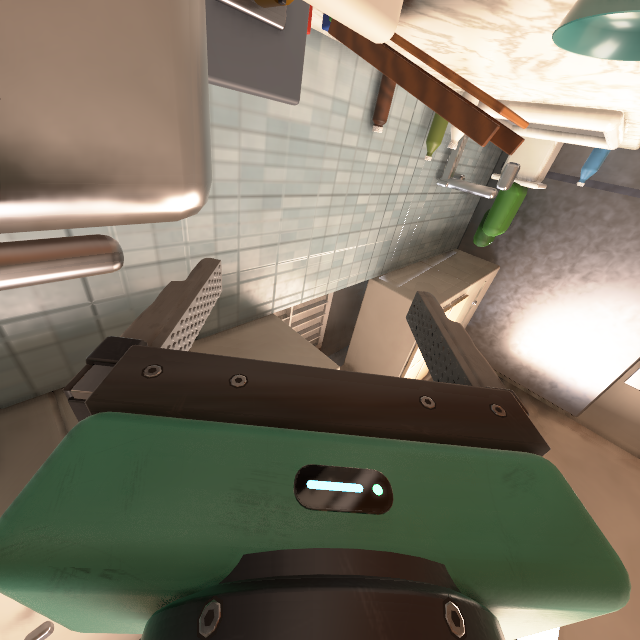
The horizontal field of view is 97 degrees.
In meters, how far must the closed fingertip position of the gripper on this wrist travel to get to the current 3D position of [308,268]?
1.037

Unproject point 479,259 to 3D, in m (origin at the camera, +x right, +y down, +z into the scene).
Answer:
(1.306, -0.496, 2.307)

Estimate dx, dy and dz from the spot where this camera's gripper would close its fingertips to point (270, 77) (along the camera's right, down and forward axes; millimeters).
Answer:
(-68, -318, 225)

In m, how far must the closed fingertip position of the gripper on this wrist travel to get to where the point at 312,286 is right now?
1.108

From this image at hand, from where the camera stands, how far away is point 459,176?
5.168 feet

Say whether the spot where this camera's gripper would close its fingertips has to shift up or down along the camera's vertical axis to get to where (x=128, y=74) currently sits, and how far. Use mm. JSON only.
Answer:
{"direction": "up", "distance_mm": 75}

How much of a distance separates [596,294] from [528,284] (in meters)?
0.386

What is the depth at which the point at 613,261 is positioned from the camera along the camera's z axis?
5.941ft

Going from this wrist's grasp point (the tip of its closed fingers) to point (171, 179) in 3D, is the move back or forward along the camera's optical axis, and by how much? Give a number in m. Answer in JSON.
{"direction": "back", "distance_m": 0.031}

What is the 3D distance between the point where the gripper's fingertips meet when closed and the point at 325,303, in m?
1.739

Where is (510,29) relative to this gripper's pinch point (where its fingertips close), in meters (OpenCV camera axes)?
(0.342, -0.504, 0.342)

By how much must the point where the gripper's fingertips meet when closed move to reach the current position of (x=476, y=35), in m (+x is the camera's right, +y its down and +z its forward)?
(0.311, -0.547, 0.395)

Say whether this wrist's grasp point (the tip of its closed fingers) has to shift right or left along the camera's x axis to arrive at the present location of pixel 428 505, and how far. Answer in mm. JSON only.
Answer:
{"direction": "right", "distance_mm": 21}

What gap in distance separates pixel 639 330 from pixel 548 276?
1.975 feet

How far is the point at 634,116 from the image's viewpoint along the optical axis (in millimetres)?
909

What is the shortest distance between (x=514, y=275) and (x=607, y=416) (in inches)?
53.61

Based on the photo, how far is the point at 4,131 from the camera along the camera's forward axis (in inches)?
3.64

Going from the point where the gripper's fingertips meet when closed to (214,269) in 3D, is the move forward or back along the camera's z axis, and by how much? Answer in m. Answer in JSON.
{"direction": "back", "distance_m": 0.021}

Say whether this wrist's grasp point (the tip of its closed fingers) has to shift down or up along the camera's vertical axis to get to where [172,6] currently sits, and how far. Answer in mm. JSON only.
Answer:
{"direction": "up", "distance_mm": 100}

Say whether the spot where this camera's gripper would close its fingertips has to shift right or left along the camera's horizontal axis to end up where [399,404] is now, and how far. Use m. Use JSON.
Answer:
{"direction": "right", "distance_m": 0.021}
